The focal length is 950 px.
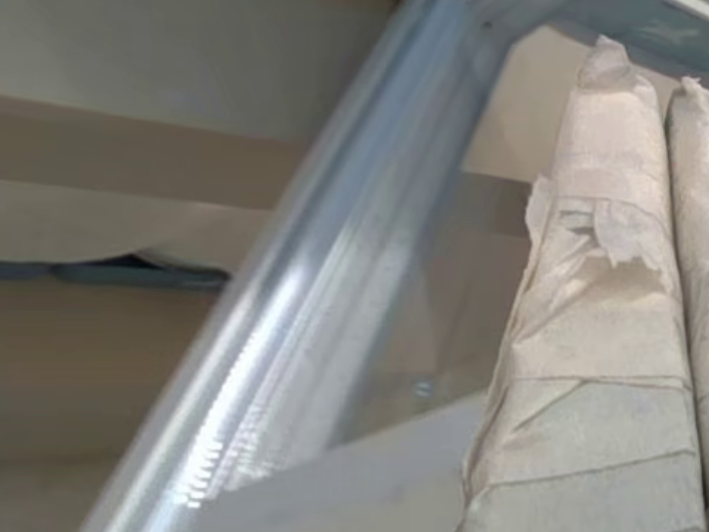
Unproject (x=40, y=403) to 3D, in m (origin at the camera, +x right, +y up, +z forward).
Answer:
(-0.266, -0.118, 0.945)

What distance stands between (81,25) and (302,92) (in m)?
0.104

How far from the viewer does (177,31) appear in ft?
1.454

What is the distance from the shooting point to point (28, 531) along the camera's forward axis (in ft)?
4.023

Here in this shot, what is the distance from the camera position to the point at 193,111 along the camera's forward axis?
43.7cm

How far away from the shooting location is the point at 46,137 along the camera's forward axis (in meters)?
0.438

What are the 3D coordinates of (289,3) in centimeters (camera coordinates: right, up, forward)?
(-3.1, 13.1, 48.6)

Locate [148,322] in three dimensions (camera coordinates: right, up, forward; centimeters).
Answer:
(-17.9, -4.9, 94.7)

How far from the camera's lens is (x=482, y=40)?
0.480 m

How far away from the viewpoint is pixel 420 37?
45.0 cm

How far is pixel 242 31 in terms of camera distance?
18.28 inches

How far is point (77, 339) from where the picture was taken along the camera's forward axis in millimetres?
909

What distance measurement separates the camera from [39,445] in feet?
3.757
